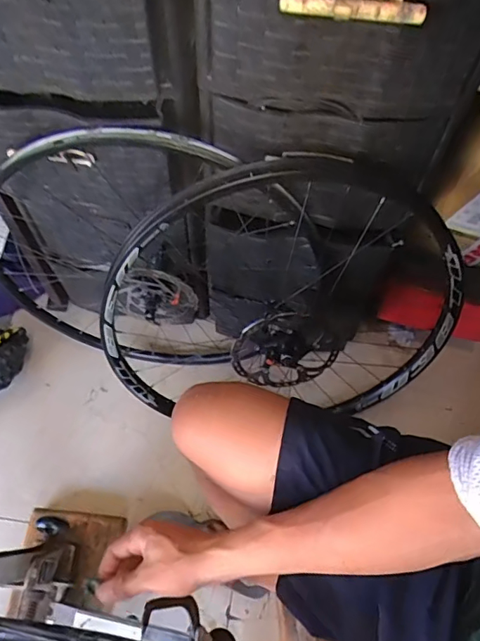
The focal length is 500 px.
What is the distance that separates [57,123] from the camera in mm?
673

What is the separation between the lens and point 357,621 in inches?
17.44

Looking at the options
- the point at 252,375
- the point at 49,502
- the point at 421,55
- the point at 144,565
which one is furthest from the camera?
the point at 49,502

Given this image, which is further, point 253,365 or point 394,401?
point 394,401

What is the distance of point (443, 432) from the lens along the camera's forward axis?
3.523ft

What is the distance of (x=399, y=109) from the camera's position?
0.613m

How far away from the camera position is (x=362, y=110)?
2.034 feet

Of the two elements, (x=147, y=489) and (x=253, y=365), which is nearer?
(x=253, y=365)

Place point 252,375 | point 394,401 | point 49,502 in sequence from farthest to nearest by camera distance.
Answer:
point 394,401 → point 49,502 → point 252,375

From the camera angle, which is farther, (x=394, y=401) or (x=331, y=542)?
(x=394, y=401)

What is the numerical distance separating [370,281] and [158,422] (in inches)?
20.76

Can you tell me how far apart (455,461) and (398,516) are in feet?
0.209

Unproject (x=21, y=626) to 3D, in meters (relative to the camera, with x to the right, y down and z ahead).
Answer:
(-0.301, 0.421, 0.653)

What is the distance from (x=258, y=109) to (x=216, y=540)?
0.508 metres

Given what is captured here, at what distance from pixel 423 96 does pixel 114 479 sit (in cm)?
84.9

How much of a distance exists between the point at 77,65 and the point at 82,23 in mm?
51

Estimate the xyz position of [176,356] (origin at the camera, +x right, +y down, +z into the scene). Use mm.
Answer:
(-144, 83, 1117)

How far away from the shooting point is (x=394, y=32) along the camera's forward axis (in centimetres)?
52.5

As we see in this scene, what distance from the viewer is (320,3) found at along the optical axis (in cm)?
50.2

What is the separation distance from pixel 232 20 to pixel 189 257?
1.374 ft

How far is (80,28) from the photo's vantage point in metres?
0.550

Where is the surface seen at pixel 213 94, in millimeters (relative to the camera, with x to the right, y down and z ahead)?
(-34, -285, 647)

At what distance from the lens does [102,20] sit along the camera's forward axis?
54.0 cm
